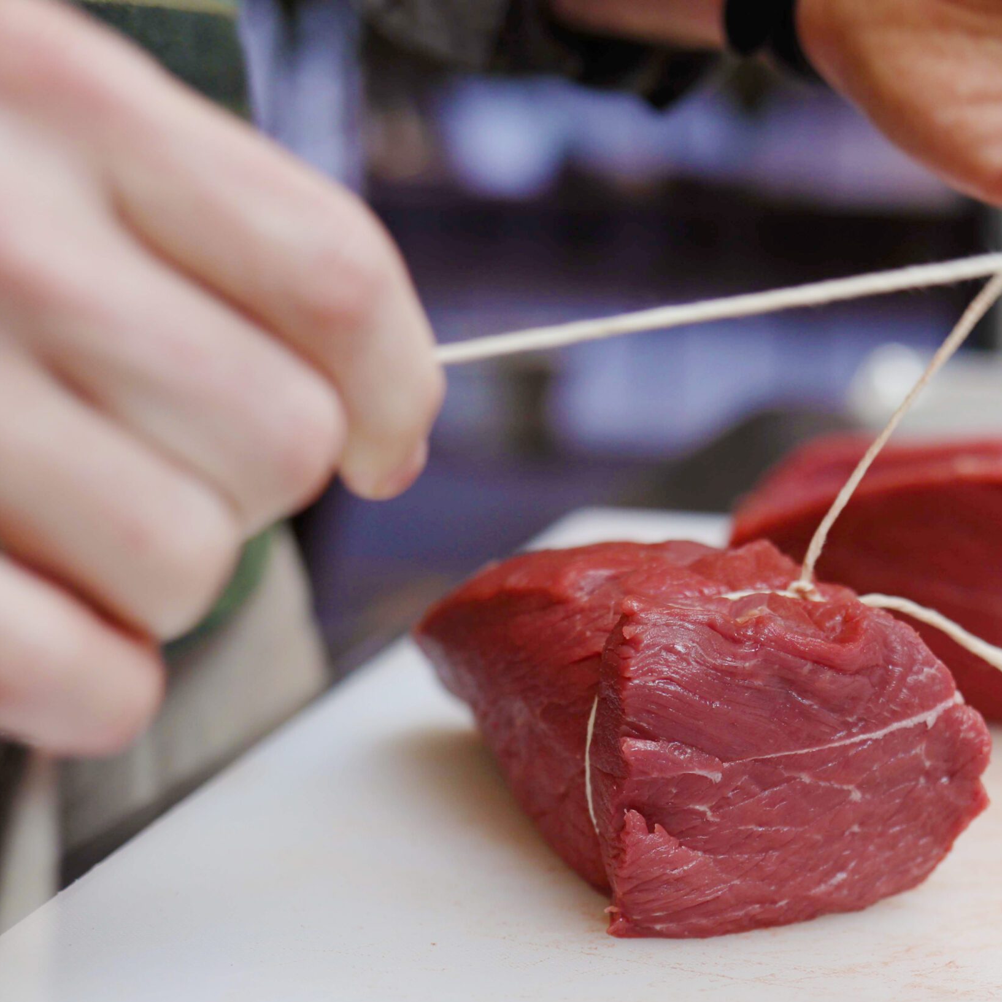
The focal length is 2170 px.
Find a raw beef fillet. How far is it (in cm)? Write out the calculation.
Position in the image: (714, 732)
Edge pixels: (417, 629), (964, 821)
Span in pixels = sqrt((964 - 417)**2 + (821 - 629)**2) = 580 px
Physical span ~ 12.5 cm
Distance from the camera = focal length * physical span / span in pixels = 2170 * 12.5 / 580 = 46.8 cm
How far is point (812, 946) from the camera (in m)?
0.467
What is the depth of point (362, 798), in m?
0.540
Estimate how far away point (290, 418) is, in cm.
35.6
